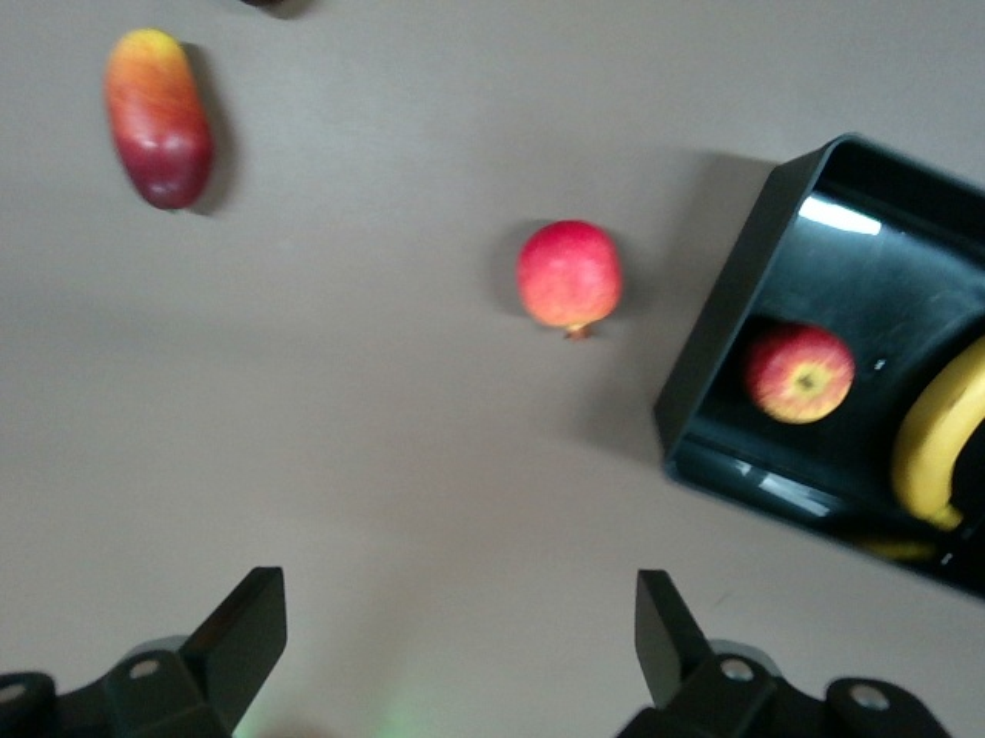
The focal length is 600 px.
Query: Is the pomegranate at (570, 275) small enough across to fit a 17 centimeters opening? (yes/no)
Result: yes
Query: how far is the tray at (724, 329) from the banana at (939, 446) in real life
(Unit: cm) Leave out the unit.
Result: 20.9
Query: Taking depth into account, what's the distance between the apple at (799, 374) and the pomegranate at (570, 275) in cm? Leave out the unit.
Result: 17.7
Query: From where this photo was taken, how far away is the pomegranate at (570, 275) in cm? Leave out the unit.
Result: 40.6
